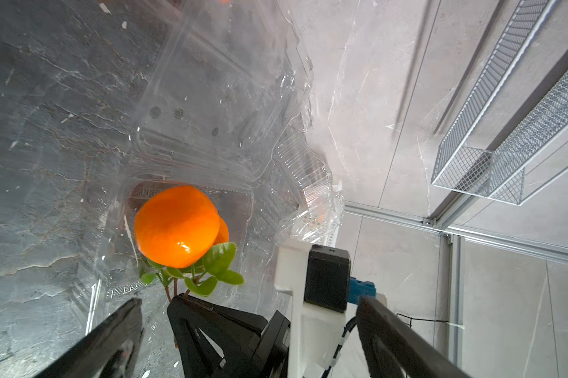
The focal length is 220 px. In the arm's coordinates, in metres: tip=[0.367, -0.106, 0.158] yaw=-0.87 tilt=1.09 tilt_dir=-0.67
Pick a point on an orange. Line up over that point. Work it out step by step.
Orange: at (177, 220)
Going straight down, the gripper lands at: (78, 235)
Offset right in the picture ≈ 0.030 m
Offset up in the picture ≈ 0.014 m
Picture right, in the arm's axes = (cos(yaw), sin(yaw)) = (cos(-0.87), sin(-0.87)) = (0.645, -0.764)
Picture up, in the arm's axes = (-sin(yaw), cos(yaw)) = (0.764, 0.645)
Move = offset right × picture right + offset up × picture up = 0.030 × (0.645, -0.764) + 0.014 × (0.764, 0.645) = (0.030, -0.014) m
Goal = tip + move = (0.367, -0.106) + (0.030, -0.014) = (0.397, -0.120) m
Length of the move = √(0.030² + (-0.014)²) = 0.033 m
Lined up to begin with (within 0.02 m)? 0.033 ≥ 0.02, so no
